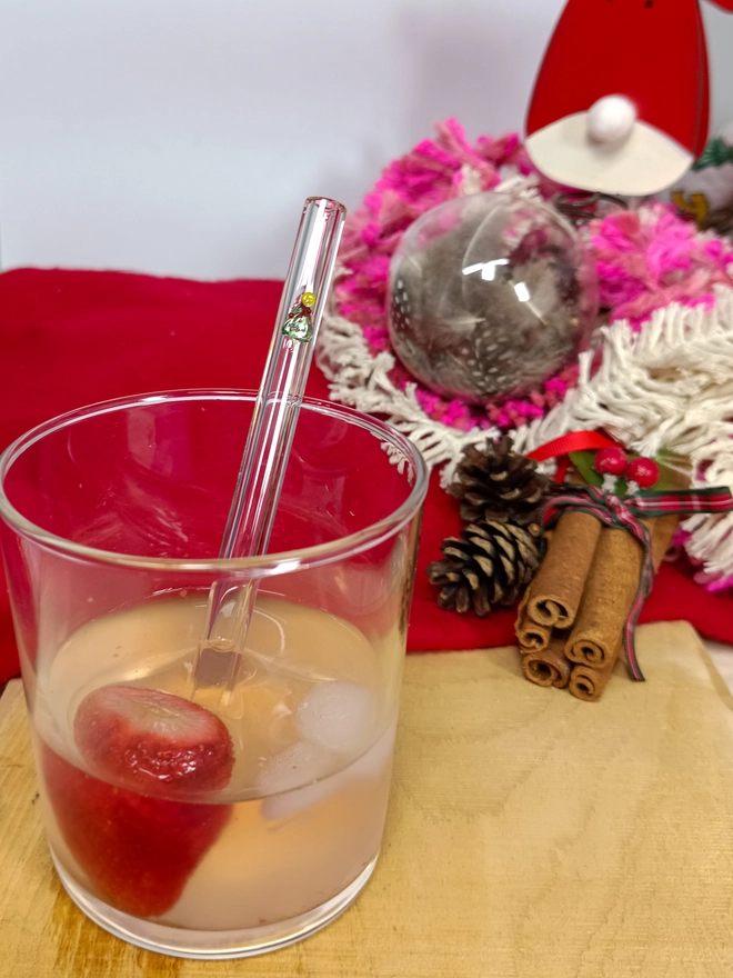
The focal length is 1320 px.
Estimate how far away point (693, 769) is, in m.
0.354
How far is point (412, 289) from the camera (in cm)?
49.2
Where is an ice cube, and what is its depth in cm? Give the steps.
Pixel: (294, 779)
Edges: (261, 812), (325, 748)
Span in pixels = √((325 − 261)² + (812 − 748)²) = 91 px
Actual span ≈ 2.0 cm
Depth = focal length × actual span ÷ span in pixels = 1320 × 2.0 ÷ 91 = 29.0 cm
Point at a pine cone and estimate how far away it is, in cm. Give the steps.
Pixel: (485, 566)
Edges: (438, 596), (539, 535)
Span in pixels = √((539 − 438)² + (596 − 535)²) = 118 px
Actual span ≈ 3.7 cm
Depth = focal length × actual span ÷ span in pixels = 1320 × 3.7 ÷ 118 = 41.4 cm
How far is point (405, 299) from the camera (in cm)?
49.4
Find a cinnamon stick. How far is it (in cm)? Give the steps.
Pixel: (612, 592)
Edges: (583, 697), (648, 519)
Span in pixels = √((648 − 583)² + (697 − 519)²) = 189 px
Actual span ≈ 5.7 cm
Depth = focal length × actual span ÷ span in pixels = 1320 × 5.7 ÷ 189 = 39.8 cm
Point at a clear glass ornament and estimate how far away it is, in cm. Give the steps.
Pixel: (491, 297)
Edges: (407, 368), (571, 226)
Span in pixels = √((571 − 407)² + (368 − 226)²) = 217 px
Actual span ≈ 8.0 cm
Depth = focal length × actual span ÷ span in pixels = 1320 × 8.0 ÷ 217 = 48.7 cm
